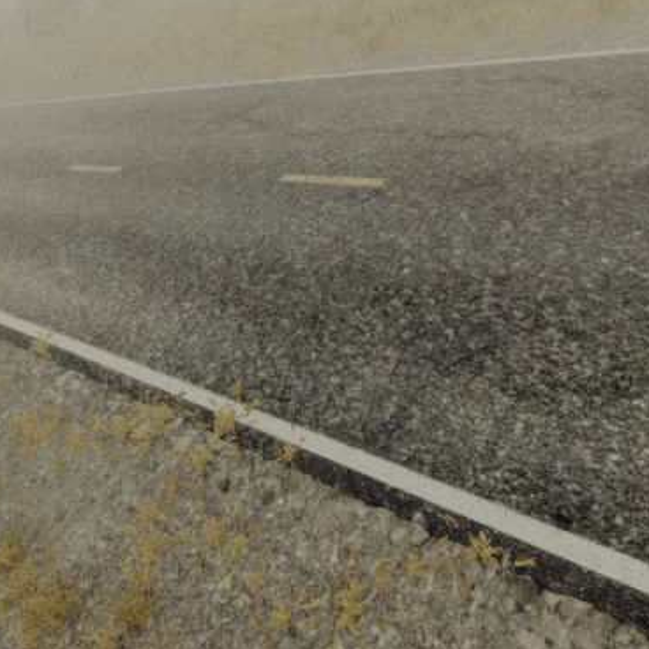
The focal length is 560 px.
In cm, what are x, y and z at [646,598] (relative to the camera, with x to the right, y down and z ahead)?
(194, 162, 388)

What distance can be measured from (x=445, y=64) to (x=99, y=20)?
68.6 feet

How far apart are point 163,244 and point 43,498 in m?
3.72

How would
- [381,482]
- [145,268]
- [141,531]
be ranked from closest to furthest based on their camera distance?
[381,482]
[141,531]
[145,268]

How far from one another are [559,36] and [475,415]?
25.5 ft

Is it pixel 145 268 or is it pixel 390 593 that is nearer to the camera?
pixel 390 593

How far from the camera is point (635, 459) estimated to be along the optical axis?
434 cm

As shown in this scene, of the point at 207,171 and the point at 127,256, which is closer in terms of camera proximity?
the point at 127,256

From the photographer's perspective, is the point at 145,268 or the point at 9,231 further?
the point at 9,231

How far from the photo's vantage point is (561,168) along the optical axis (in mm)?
6555

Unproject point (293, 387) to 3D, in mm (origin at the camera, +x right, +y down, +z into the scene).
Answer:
(-323, 574, 5741)

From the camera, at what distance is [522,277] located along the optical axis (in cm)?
566

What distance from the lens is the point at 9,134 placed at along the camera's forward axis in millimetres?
14803

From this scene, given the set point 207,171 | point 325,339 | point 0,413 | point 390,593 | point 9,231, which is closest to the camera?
point 390,593

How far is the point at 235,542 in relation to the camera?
505 cm

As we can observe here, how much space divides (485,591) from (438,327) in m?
2.23

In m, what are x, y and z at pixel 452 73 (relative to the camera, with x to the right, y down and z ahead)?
(2.19, -4.33, 9.25)

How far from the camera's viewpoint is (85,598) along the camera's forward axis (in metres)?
5.15

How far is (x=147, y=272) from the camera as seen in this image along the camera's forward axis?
7.86 m

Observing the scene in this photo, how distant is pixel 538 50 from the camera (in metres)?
9.19

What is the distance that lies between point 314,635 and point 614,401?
282 cm

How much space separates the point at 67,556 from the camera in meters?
5.48

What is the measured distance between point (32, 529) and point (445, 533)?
4.00 m
